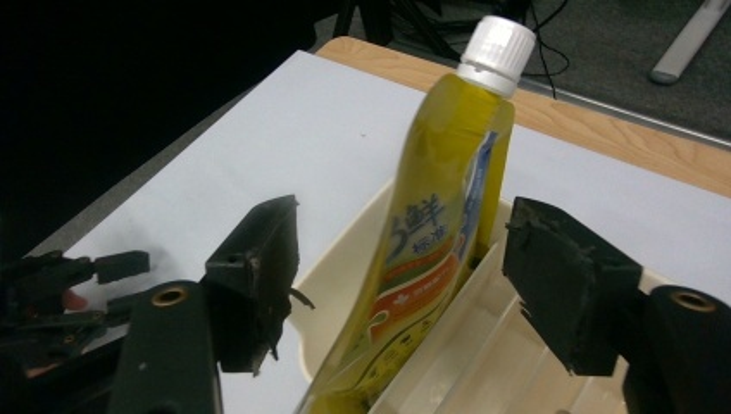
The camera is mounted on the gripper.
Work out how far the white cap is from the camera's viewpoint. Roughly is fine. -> Roughly 126 millimeters
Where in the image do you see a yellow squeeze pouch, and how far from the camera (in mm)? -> (431, 233), 146 millimeters
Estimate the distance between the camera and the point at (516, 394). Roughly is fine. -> Roughly 233 millimeters
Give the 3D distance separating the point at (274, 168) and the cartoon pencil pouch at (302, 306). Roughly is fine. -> This photo doesn't show any cartoon pencil pouch.
